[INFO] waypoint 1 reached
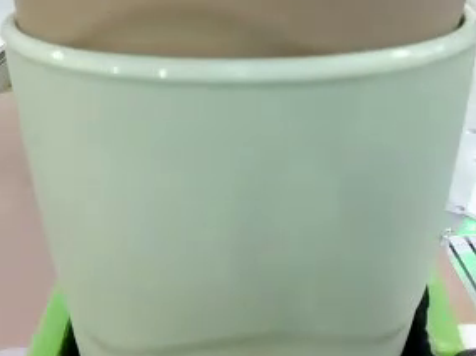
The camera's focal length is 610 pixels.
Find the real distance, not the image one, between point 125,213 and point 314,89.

29 millimeters

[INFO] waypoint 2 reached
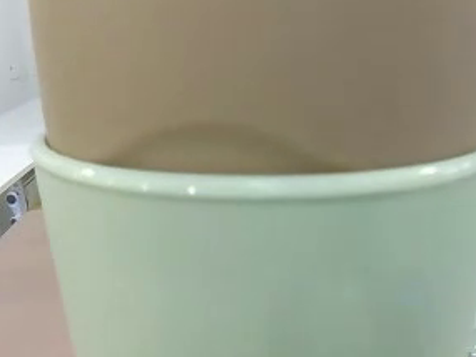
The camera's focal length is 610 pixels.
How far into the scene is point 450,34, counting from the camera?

71 millimeters

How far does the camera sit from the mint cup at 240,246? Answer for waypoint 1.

78 millimeters

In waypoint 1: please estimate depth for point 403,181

80 millimeters

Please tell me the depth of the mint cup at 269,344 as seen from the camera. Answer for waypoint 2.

76 millimeters

